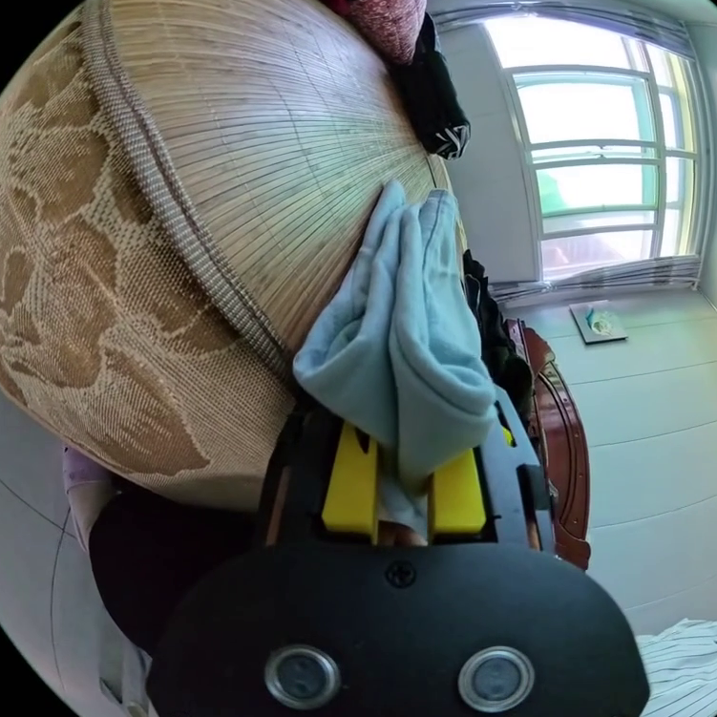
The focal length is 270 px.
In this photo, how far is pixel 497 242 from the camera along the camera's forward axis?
3414 mm

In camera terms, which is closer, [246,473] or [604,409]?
[246,473]

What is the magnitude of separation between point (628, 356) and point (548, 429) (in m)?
1.730

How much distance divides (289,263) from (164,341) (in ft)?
0.367

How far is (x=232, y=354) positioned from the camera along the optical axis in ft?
0.564

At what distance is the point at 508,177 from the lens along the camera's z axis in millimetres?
2725

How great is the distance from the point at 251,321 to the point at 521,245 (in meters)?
4.368

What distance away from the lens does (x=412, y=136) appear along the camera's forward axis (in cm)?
84.0

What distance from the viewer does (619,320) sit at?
9.162 feet

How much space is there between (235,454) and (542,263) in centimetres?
468.6

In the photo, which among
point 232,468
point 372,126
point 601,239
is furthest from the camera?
point 601,239

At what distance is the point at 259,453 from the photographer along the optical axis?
8.22 inches

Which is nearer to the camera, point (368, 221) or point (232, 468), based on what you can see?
point (232, 468)

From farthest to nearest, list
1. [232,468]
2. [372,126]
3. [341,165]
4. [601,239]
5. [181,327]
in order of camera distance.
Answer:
1. [601,239]
2. [372,126]
3. [341,165]
4. [232,468]
5. [181,327]

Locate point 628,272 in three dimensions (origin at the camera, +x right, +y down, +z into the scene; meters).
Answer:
(4.203, -1.450, 2.695)

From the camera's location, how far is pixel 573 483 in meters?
1.980

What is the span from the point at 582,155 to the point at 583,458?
13.087 ft

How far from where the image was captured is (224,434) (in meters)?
0.189

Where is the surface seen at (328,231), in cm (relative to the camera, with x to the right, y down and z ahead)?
(-3.5, -13.4, 26.9)

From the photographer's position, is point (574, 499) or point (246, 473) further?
point (574, 499)

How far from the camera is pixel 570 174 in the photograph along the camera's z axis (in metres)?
2.442

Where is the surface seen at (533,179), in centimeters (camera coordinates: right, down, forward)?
(223.1, -247.0, 261.7)

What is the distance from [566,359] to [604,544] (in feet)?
8.195
